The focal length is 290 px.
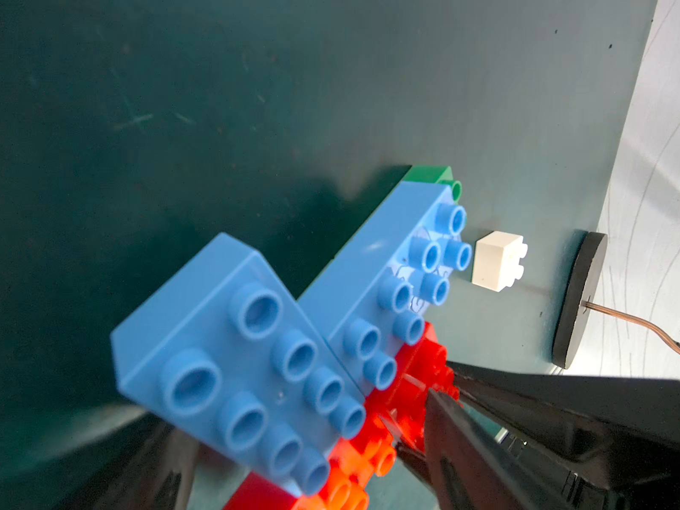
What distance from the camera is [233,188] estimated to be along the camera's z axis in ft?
0.277

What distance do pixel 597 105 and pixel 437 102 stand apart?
1.096 ft

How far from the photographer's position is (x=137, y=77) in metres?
0.062

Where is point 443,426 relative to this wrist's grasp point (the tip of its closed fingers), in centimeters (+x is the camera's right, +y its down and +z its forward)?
(3.8, -0.3, -1.1)

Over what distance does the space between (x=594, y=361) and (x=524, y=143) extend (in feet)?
1.983

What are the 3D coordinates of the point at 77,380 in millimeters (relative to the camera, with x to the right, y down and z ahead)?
(-67, 30, 68)

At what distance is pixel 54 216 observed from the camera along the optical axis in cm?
5.8

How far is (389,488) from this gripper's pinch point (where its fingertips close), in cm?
15.9

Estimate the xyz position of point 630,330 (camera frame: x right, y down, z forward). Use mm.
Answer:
(517, 127, 566)

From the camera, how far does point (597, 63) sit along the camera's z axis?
315mm

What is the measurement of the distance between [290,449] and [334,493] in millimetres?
33

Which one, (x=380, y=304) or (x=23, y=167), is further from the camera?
(x=380, y=304)

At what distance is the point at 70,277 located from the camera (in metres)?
0.062

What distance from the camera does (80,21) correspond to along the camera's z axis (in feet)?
0.177

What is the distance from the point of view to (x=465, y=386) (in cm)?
14.4

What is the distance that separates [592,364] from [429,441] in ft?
2.392

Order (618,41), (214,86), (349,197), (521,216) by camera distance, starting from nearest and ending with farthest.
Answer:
(214,86) → (349,197) → (521,216) → (618,41)

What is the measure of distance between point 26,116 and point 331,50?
8.6 cm

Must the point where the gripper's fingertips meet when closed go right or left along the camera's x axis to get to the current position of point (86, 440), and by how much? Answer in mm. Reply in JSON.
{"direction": "left", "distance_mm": 60}

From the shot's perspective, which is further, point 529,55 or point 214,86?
point 529,55

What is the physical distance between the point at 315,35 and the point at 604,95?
43.4 cm

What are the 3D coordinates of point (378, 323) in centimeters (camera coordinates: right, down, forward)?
(1.1, 1.9, 8.9)

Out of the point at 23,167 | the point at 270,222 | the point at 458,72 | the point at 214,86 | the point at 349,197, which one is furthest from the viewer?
the point at 458,72

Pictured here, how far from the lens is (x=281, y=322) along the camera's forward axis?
65mm

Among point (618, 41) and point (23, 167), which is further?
point (618, 41)

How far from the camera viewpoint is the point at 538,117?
0.239 metres

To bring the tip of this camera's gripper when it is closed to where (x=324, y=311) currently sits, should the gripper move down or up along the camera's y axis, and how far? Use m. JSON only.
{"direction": "up", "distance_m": 0.033}
